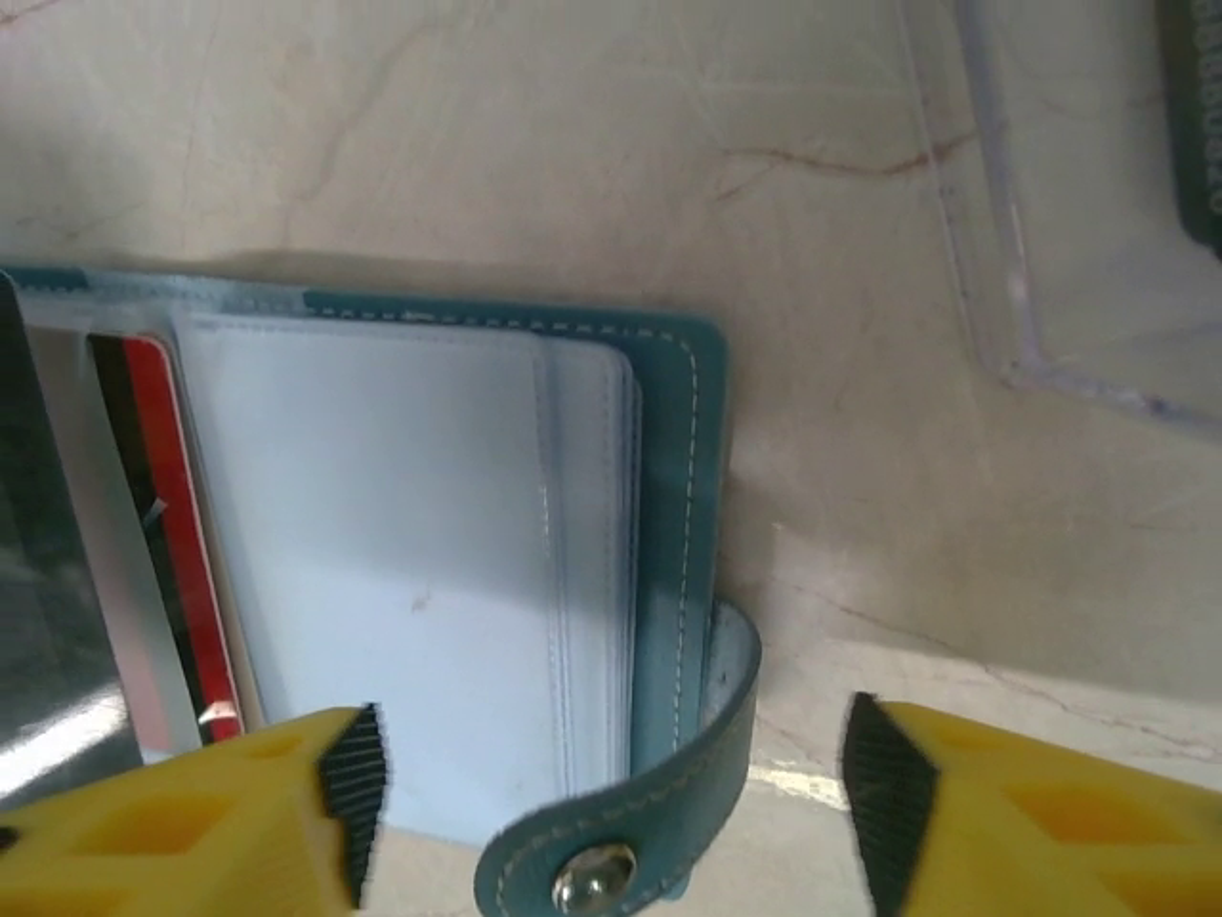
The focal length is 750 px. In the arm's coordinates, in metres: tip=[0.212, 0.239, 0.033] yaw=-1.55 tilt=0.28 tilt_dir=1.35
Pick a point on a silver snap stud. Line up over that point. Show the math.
Silver snap stud: pixel (592, 883)
Spot straight below the gripper: (614, 744)
Offset right in the image ≈ 0.002 m
Offset up in the image ≈ -0.005 m
Image right, in the arm's axes = (cos(yaw), sin(yaw)) = (cos(-1.55), sin(-1.55)) = (0.021, -1.000)
Image up, in the arm's axes = (-sin(yaw), cos(yaw)) = (1.000, 0.021)
Move = offset right × image right + offset up × image up = 0.002 × (0.021, -1.000) + (-0.005) × (1.000, 0.021) = (-0.005, -0.002) m
Target = tip + move = (0.212, 0.239) + (-0.005, -0.002) = (0.207, 0.237) m
Distance to move = √((-0.005)² + (-0.002)²) = 0.005 m
Lined up already (within 0.02 m)? 0.005 < 0.02, so yes
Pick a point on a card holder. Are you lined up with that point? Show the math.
Card holder: pixel (638, 831)
Spot straight below the gripper: (614, 744)
Offset right in the image ≈ 0.006 m
Offset up in the image ≈ -0.001 m
Image right, in the arm's axes = (cos(yaw), sin(yaw)) = (cos(-1.55), sin(-1.55)) = (0.021, -1.000)
Image up, in the arm's axes = (-sin(yaw), cos(yaw)) = (1.000, 0.021)
Move = offset right × image right + offset up × image up = 0.006 × (0.021, -1.000) + (-0.001) × (1.000, 0.021) = (-0.001, -0.006) m
Target = tip + move = (0.212, 0.239) + (-0.001, -0.006) = (0.211, 0.233) m
Distance to move = √((-0.001)² + (-0.006)²) = 0.006 m
Lined up (within 0.02 m)? 0.006 < 0.02, so yes
